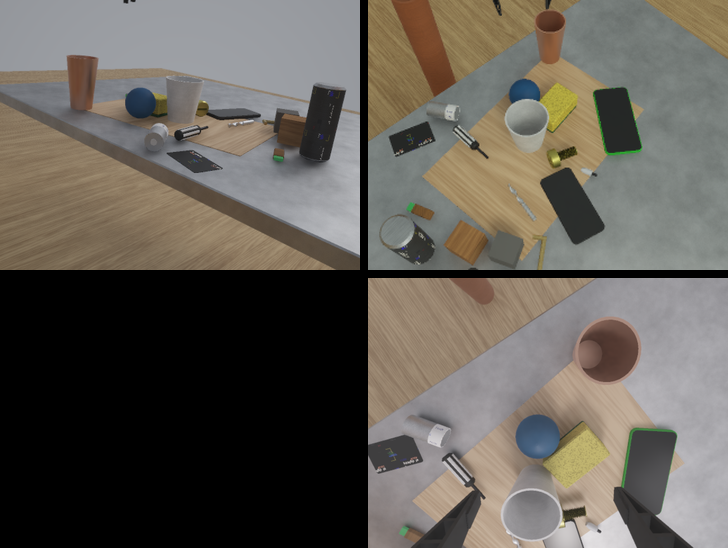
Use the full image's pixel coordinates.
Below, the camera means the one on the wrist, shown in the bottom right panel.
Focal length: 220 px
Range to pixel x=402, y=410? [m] ~0.356 m.
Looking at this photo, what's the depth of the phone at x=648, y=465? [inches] ~14.6 in.
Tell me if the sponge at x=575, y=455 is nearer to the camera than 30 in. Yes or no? Yes.
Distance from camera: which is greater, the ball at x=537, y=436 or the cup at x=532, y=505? The cup.
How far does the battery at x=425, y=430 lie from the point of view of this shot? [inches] ~13.0 in.
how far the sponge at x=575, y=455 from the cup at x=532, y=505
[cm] ~11.6 cm.
